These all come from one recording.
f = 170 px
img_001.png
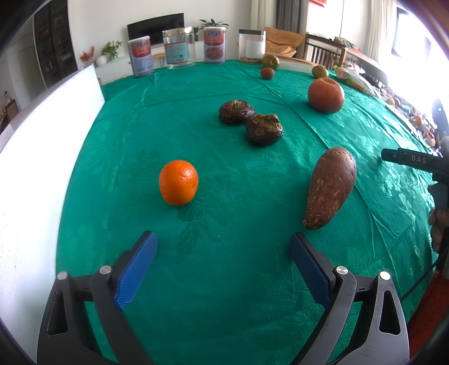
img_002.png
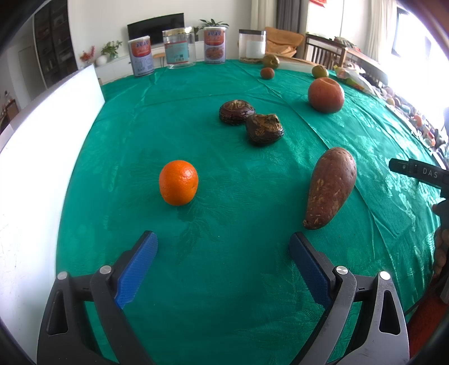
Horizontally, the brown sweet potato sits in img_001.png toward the right.
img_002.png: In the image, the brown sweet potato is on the right.
